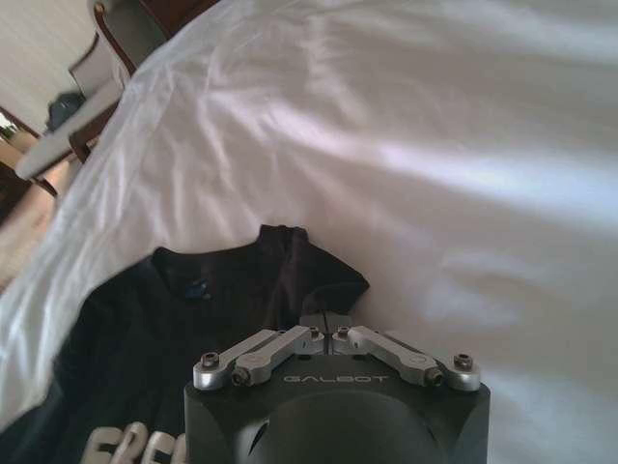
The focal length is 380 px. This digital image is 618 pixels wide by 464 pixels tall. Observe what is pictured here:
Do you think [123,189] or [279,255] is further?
[123,189]

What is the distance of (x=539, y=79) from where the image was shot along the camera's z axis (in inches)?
11.84

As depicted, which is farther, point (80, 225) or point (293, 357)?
point (80, 225)

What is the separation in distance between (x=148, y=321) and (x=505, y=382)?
0.348m

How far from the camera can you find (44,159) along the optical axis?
10.538 ft

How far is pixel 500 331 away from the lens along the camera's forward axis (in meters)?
0.220

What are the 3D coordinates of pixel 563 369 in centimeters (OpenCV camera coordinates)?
(13.3, 6.9, 19.3)

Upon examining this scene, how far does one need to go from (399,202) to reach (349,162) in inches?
3.32

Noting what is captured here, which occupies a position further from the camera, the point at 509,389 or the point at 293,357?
the point at 509,389

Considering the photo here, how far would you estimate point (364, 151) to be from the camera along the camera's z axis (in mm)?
371

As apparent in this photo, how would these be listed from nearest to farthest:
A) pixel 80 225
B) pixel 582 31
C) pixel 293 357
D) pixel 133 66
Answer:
1. pixel 293 357
2. pixel 582 31
3. pixel 80 225
4. pixel 133 66

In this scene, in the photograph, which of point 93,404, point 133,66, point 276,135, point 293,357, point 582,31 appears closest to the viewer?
point 293,357

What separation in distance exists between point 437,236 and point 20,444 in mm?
449

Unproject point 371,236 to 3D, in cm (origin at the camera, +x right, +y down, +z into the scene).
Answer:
(5.6, 0.1, 31.5)

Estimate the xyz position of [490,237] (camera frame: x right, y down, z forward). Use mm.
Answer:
(126, 2, 257)

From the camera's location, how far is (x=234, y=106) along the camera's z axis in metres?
0.625

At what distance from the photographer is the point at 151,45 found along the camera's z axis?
272.9 cm

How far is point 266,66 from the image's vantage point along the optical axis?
0.637 m

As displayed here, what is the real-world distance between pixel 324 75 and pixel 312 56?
8.7 centimetres

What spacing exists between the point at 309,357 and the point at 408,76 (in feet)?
1.142

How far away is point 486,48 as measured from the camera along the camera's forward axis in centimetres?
36.1

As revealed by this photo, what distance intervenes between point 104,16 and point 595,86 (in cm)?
282.6

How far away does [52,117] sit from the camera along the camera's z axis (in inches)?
131.68
